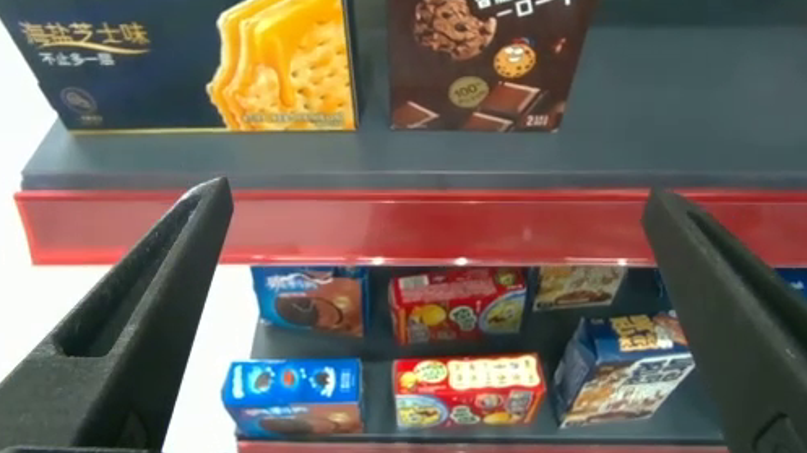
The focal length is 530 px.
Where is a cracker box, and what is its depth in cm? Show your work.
Pixel: (184, 31)
Opposite edges: (10, 33), (353, 33)
Apparent size = 353 - 10 = 343 px
Physical size: about 16.9 cm
Depth = focal length * physical size / apparent size = 530 * 16.9 / 343 = 26.1 cm
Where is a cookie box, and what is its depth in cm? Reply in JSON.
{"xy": [484, 23], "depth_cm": 25.0}
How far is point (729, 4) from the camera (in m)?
0.369
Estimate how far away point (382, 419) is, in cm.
59.8
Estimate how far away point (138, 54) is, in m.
0.266
